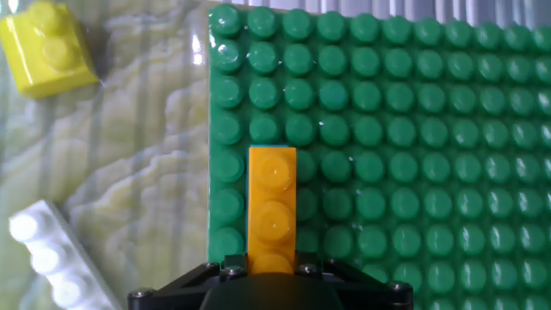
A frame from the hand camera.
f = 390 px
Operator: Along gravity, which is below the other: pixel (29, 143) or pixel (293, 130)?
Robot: pixel (29, 143)
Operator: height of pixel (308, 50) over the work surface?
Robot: around 6.5 cm
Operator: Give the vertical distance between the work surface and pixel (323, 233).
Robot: around 6.0 cm
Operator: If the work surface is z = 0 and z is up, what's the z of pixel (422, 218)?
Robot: around 6.1 cm
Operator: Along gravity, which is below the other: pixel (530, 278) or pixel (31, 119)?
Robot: pixel (31, 119)
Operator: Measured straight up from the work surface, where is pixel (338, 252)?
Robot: around 6.7 cm
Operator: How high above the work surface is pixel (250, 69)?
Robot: around 6.1 cm
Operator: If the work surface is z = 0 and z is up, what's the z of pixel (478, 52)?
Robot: around 5.7 cm
